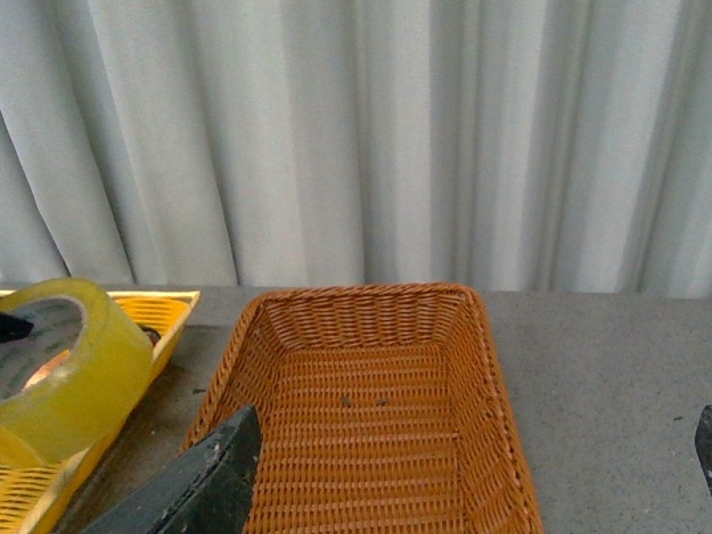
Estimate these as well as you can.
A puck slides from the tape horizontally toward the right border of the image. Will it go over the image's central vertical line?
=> yes
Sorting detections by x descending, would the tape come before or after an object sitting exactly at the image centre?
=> after
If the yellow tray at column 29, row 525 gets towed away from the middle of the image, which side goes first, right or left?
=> left
